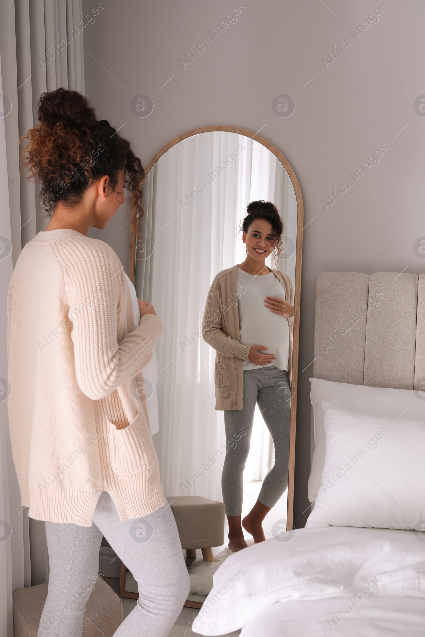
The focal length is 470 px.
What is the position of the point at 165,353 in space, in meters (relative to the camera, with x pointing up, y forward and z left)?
(-0.15, 2.02, 0.20)

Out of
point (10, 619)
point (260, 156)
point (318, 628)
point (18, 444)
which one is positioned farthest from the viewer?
point (260, 156)

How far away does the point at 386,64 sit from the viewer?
183 cm

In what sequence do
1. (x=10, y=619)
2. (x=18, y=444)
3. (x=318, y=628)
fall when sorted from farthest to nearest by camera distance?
(x=10, y=619) > (x=18, y=444) > (x=318, y=628)

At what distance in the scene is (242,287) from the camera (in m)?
1.91

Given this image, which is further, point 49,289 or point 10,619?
point 10,619

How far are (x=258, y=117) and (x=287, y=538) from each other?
161cm

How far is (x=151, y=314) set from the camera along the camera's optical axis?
1.24m

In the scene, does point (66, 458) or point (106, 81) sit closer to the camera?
point (66, 458)

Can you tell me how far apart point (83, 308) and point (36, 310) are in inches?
6.6

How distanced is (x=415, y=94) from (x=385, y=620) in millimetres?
1763

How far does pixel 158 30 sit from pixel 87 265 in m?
1.56

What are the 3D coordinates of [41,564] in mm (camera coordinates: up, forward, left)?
(-899, 1706, 623)

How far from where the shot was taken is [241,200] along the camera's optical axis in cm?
194

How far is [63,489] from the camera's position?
1.08 metres

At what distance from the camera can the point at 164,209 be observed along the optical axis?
6.73 feet

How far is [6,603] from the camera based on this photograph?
148 centimetres

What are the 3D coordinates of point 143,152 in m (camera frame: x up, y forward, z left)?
(0.75, 2.12, 0.31)

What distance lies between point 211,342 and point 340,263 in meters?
0.62

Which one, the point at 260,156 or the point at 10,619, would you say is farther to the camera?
the point at 260,156

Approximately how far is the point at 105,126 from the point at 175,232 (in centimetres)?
84

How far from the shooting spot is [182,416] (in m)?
1.99

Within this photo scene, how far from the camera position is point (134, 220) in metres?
1.79
